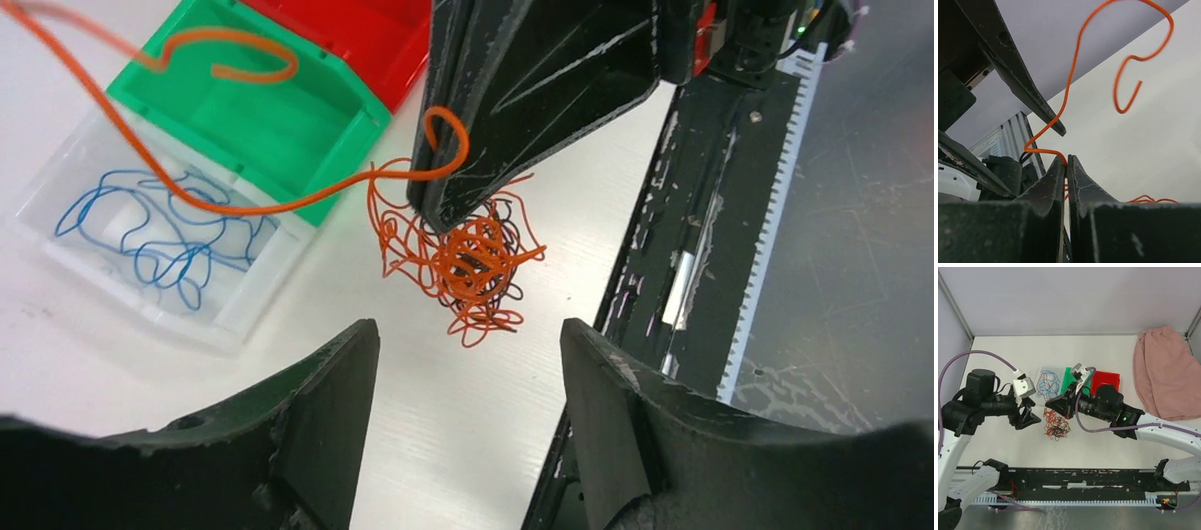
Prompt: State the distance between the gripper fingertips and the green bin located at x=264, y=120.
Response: My estimate: 38.5 centimetres.

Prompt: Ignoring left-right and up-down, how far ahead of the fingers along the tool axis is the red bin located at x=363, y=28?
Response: Something like 39.7 centimetres.

